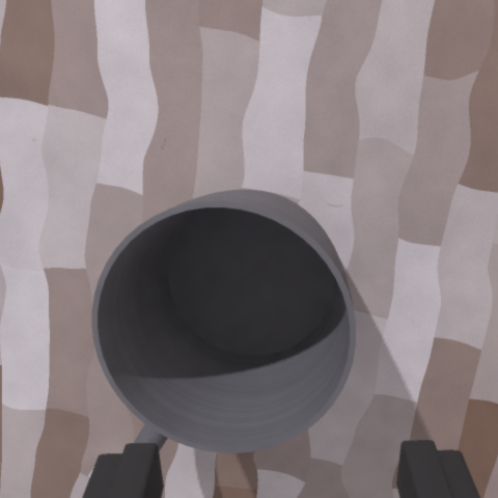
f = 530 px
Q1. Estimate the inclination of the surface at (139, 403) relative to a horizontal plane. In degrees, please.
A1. 89

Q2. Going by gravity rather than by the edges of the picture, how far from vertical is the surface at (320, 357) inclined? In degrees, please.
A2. 4

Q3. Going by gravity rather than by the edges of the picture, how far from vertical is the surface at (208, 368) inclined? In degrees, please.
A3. 5

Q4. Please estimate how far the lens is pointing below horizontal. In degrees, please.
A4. 75

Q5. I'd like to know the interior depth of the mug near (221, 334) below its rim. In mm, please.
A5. 69

